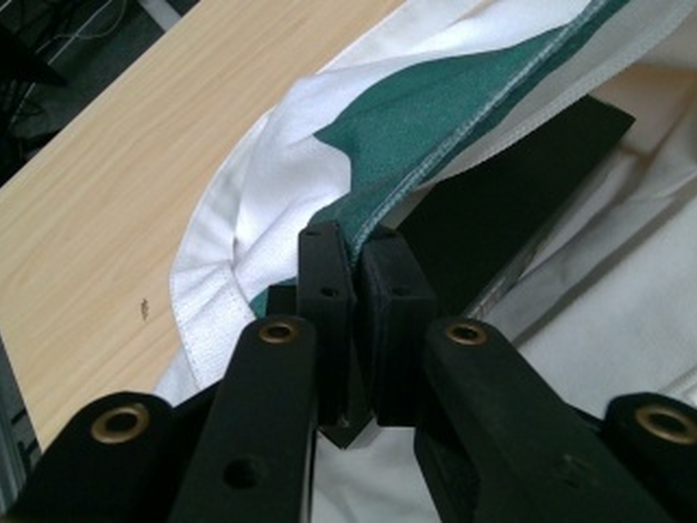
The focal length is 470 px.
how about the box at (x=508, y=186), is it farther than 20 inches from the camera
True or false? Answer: False.
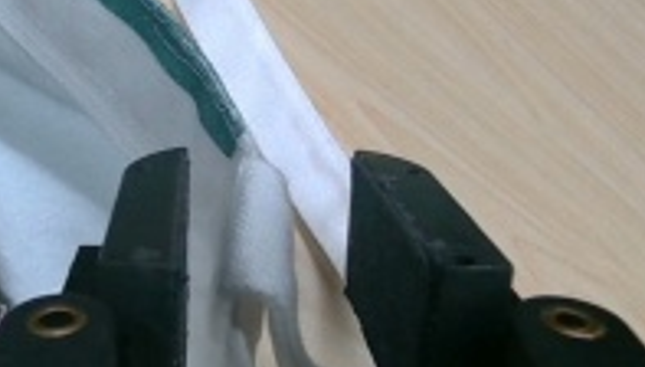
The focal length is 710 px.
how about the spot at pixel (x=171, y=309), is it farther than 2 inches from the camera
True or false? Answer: True.
